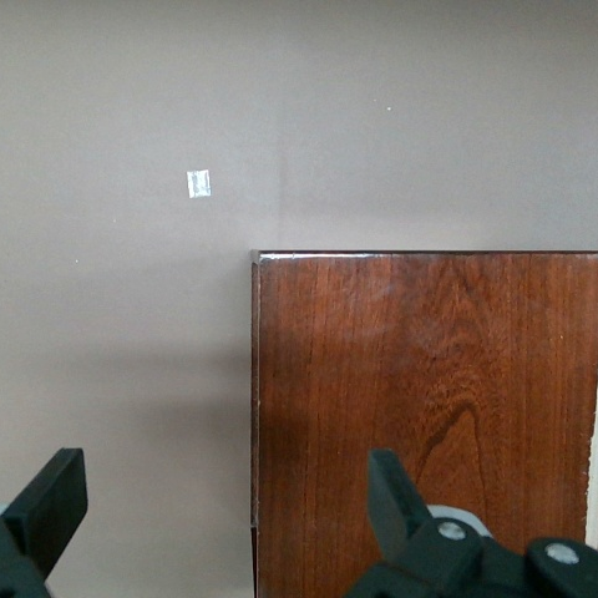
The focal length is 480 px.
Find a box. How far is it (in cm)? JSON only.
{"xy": [426, 411], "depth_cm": 36.1}
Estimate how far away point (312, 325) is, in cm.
35.4
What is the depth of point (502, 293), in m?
0.351
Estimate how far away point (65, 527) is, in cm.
13.9
